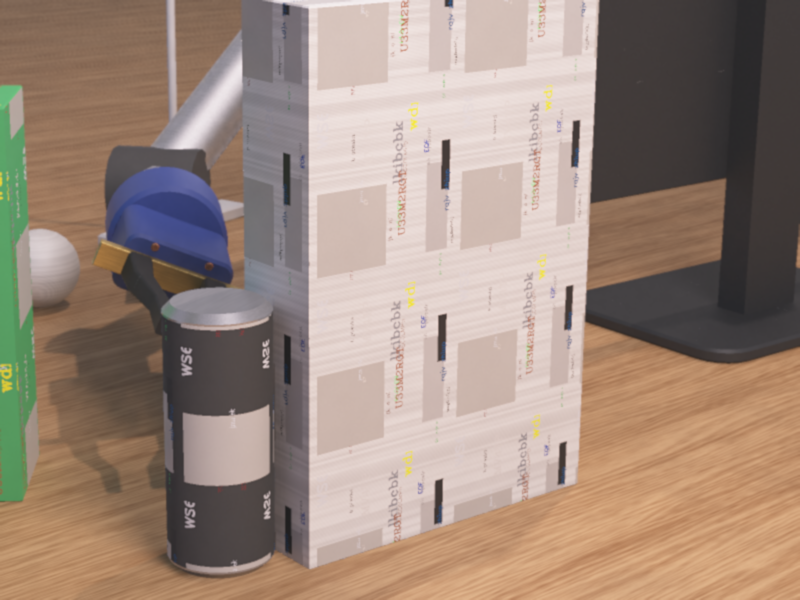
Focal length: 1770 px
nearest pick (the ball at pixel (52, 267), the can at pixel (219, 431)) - the can
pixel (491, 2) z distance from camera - 0.86 m
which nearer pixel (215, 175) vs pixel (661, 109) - pixel (661, 109)
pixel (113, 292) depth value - 1.34 m
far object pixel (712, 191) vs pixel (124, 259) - pixel (712, 191)
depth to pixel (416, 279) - 0.87 m
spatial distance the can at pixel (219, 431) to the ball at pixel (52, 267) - 0.47 m
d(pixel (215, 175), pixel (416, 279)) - 0.89 m
